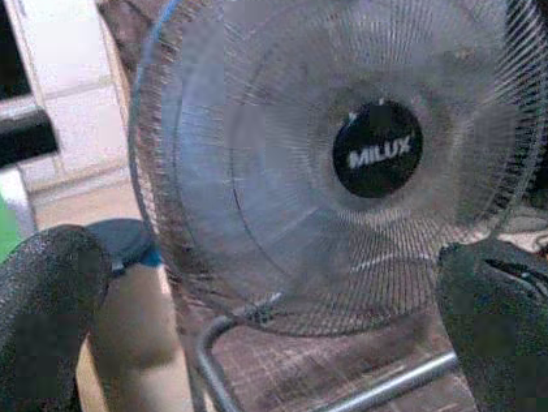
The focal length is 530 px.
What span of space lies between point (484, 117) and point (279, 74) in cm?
20.9

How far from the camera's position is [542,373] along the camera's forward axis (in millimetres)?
75

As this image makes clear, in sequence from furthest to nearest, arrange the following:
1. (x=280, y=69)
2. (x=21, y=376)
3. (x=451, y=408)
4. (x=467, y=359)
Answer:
(x=451, y=408) > (x=280, y=69) > (x=467, y=359) > (x=21, y=376)

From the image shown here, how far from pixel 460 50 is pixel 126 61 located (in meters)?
0.448

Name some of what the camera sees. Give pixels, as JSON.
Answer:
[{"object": "grey wire-caged floor fan", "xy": [348, 119]}]

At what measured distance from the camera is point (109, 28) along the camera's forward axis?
2.413 feet

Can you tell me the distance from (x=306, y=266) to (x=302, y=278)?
0.015m

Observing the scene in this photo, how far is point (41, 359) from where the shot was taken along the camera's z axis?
7.0 centimetres

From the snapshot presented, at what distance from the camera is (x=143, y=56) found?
17.98 inches

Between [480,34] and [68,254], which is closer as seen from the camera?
[68,254]

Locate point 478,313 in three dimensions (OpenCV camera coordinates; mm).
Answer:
(33, 18, 90)

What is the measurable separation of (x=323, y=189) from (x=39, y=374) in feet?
1.447

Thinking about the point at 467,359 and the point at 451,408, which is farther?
the point at 451,408

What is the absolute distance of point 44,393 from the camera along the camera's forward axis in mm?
71

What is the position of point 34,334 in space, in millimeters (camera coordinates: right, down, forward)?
(-32, 17, 68)

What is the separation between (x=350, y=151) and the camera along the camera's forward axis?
492 mm

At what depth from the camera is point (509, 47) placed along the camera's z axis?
1.652 ft

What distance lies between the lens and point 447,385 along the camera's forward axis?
2.033ft
